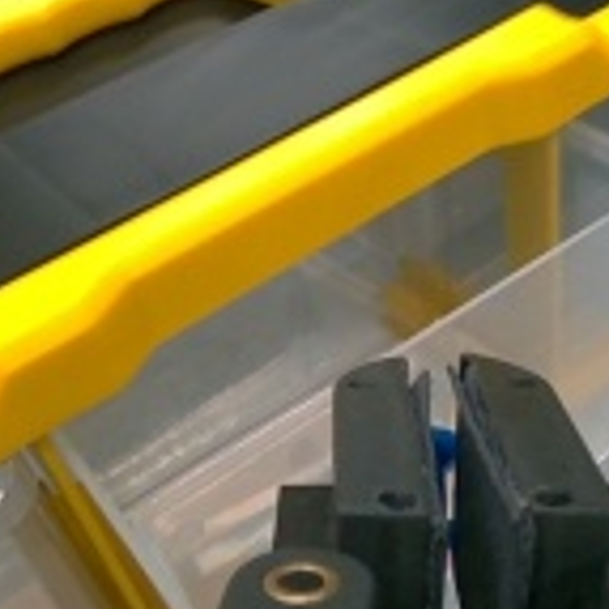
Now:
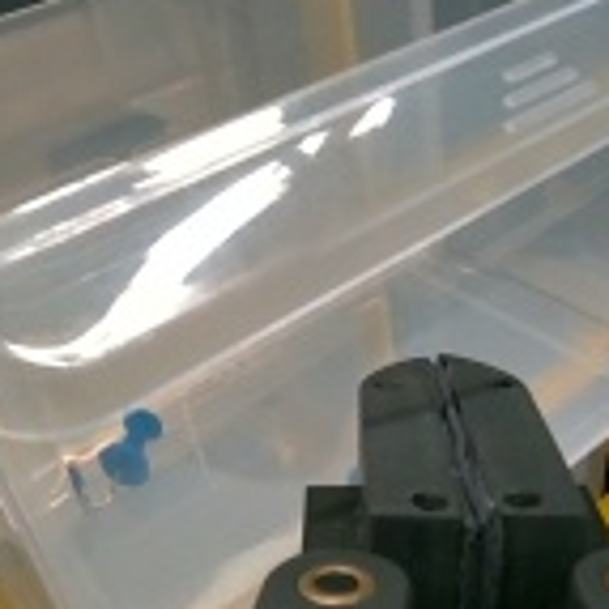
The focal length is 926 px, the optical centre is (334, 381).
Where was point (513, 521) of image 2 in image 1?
on the gripper
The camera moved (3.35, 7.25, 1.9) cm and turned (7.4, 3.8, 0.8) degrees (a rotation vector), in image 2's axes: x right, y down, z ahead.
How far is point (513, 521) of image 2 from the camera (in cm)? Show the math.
In image 1: it moves with the camera, so can't triangulate
Estimated depth: about 8.1 cm
